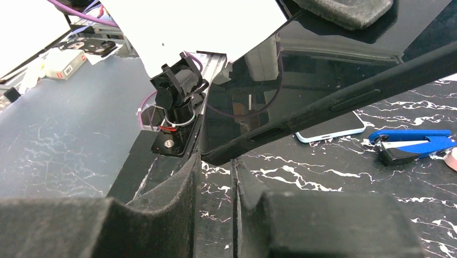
**Question:** The phone at <348, 123> sits on which side of the fingers, left or right?
**Answer:** Right

**Question:** What is the projected distance from the fingertips to the phone at <348, 123> along the approach direction?
**Answer:** 0.248 meters

